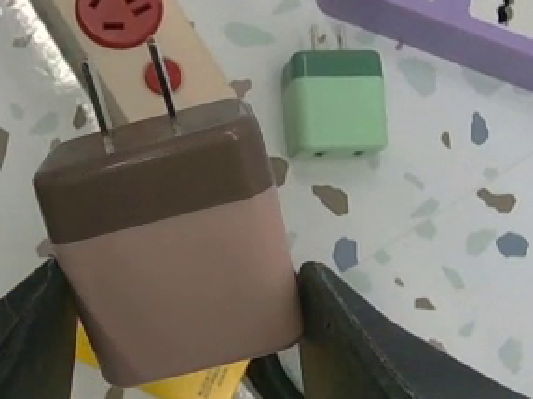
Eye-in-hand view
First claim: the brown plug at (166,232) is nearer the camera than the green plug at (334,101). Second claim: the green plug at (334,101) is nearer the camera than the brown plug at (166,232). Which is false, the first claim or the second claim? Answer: the second claim
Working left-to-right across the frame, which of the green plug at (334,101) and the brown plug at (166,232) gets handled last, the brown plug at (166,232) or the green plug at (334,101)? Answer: the green plug
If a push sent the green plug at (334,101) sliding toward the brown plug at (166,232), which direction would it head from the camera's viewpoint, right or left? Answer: left
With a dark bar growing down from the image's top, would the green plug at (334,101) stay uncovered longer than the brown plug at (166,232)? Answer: no
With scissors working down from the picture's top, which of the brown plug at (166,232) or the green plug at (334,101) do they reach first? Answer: the green plug
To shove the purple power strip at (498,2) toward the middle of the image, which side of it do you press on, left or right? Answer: right
